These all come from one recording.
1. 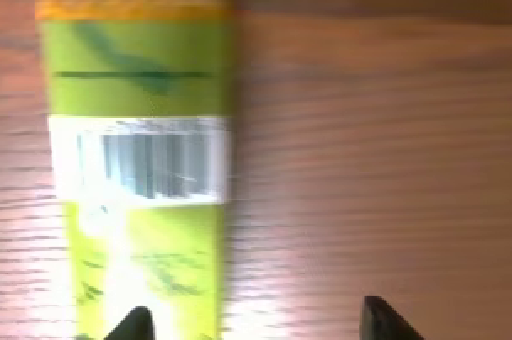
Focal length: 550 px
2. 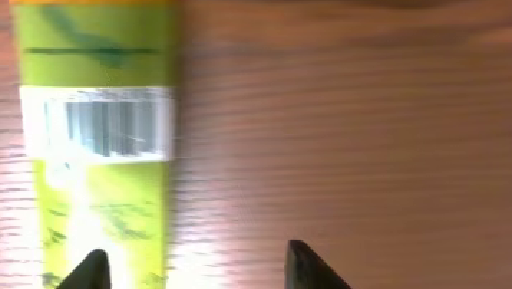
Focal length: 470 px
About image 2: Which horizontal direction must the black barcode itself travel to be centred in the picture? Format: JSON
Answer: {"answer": "right"}
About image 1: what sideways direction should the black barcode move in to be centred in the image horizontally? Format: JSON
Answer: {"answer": "right"}
